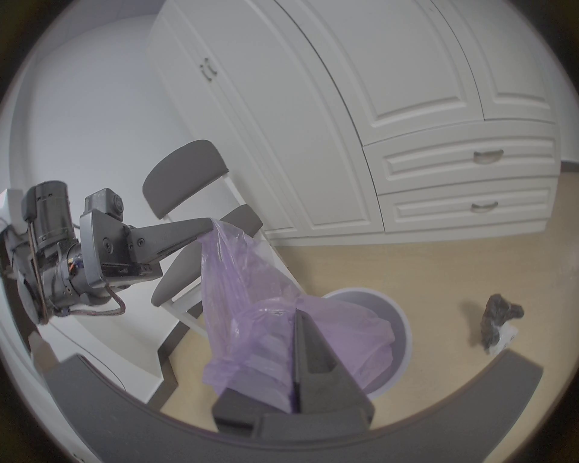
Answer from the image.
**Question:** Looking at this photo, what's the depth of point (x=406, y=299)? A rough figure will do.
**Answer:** ~17in

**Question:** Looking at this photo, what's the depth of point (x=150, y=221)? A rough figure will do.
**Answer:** ~29in

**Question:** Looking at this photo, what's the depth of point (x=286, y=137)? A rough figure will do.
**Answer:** ~21in

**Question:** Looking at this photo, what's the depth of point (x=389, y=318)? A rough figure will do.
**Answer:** ~10in

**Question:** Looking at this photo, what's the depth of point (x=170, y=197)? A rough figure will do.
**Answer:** ~22in

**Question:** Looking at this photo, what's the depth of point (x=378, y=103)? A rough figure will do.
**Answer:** ~13in

